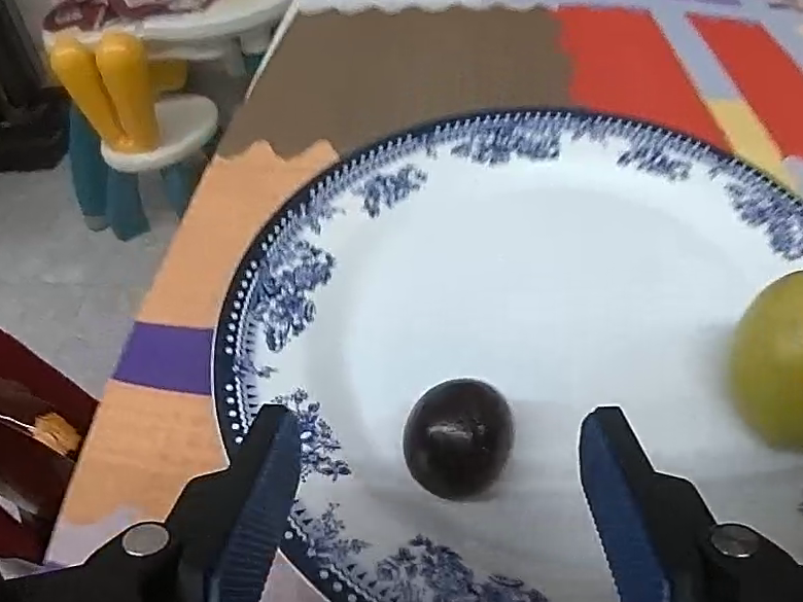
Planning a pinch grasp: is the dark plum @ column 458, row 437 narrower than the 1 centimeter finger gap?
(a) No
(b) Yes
(a)
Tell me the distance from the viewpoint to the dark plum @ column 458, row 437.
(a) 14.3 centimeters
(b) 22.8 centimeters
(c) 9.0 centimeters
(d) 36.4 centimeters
(a)
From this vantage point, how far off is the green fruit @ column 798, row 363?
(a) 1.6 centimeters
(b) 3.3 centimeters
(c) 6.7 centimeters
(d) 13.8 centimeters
(d)
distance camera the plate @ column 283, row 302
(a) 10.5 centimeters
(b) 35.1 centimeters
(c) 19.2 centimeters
(c)
